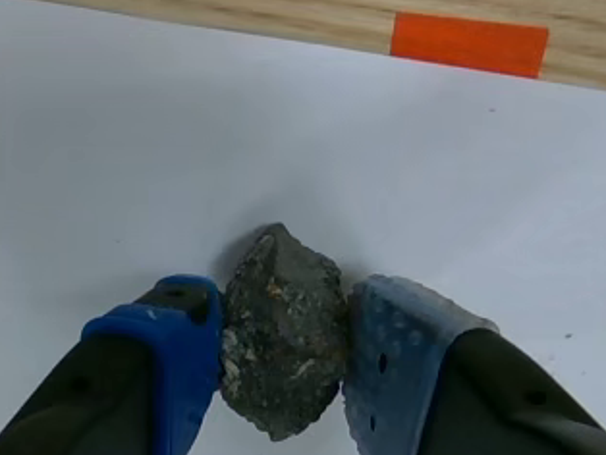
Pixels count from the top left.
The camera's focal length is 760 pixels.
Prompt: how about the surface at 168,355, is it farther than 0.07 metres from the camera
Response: Yes.

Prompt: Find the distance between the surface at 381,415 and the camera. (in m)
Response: Around 0.123 metres.

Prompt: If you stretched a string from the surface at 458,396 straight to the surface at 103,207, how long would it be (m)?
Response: Around 0.059 metres.

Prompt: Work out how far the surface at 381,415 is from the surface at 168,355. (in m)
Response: Around 0.037 metres.

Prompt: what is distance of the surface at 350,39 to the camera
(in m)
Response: Around 0.108 metres.

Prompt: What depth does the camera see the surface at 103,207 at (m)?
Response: Around 0.116 metres.

